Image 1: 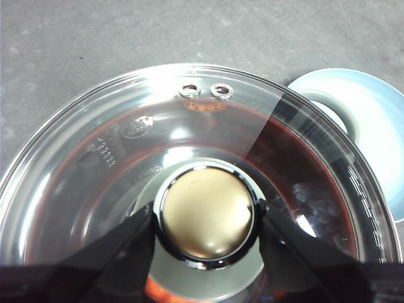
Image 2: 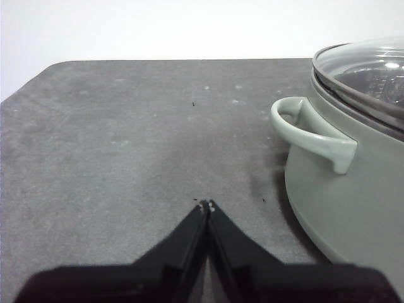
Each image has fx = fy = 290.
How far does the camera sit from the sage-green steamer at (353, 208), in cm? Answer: about 19.0 centimetres
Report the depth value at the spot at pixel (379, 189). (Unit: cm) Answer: about 17.0 centimetres
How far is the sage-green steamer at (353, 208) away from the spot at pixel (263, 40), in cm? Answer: about 63.3 centimetres
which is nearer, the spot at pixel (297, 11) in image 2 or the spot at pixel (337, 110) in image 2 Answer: the spot at pixel (337, 110) in image 2
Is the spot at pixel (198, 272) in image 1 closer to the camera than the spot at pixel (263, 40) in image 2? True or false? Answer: true
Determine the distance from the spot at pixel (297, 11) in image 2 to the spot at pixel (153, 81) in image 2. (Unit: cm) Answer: about 39.3 centimetres
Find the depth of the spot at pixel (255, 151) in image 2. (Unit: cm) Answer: about 38.8 centimetres
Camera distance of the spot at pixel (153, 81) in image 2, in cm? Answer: about 61.0 centimetres
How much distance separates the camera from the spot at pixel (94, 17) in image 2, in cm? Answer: about 67.8 centimetres
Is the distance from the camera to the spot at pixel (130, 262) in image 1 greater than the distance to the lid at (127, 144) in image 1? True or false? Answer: false
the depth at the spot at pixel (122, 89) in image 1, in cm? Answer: about 20.6 centimetres
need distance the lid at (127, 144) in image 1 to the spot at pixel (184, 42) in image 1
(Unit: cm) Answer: about 24.7 centimetres
